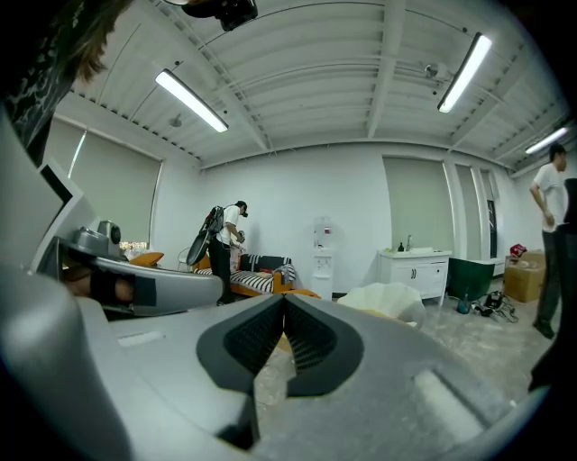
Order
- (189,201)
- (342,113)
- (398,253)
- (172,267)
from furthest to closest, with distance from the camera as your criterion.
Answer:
(189,201) → (172,267) → (342,113) → (398,253)

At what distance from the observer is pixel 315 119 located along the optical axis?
5.906 ft

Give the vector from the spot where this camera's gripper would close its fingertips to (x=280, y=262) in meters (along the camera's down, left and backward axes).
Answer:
(0.523, 0.075, -2.128)

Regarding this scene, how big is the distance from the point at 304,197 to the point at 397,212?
1588 millimetres

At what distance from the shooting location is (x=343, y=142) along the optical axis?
214.4 centimetres

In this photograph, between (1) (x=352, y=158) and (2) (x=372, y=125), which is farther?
(1) (x=352, y=158)

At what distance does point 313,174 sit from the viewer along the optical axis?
2.27m

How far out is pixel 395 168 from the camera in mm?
1910

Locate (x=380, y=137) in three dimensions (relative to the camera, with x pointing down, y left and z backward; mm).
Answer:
(-1546, -1601, -1785)

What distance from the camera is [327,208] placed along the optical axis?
7.070ft

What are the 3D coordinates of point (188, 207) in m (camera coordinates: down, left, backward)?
(-0.477, 2.237, -2.748)

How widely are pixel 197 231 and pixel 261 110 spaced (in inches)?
114.40

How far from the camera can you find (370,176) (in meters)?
1.99

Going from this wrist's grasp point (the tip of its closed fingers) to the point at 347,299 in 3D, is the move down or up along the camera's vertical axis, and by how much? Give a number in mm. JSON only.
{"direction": "down", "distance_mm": 747}

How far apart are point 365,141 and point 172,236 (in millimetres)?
4227

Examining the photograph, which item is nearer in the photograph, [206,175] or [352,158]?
[352,158]

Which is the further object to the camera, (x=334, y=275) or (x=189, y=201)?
(x=189, y=201)

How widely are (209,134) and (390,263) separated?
3.57 m

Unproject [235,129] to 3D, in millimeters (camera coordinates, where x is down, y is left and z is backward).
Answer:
(-1756, 884, -2022)

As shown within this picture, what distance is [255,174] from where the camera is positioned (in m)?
2.60

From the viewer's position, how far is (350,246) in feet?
6.58

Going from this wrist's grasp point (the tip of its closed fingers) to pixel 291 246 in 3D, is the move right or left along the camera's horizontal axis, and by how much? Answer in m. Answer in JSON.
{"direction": "right", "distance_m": 0.107}

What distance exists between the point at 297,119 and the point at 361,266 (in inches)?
99.87

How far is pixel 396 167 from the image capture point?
1905mm

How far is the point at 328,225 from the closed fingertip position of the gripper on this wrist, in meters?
1.91

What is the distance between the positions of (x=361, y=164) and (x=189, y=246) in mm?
3917

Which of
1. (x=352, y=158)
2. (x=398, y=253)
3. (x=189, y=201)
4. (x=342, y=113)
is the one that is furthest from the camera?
(x=189, y=201)
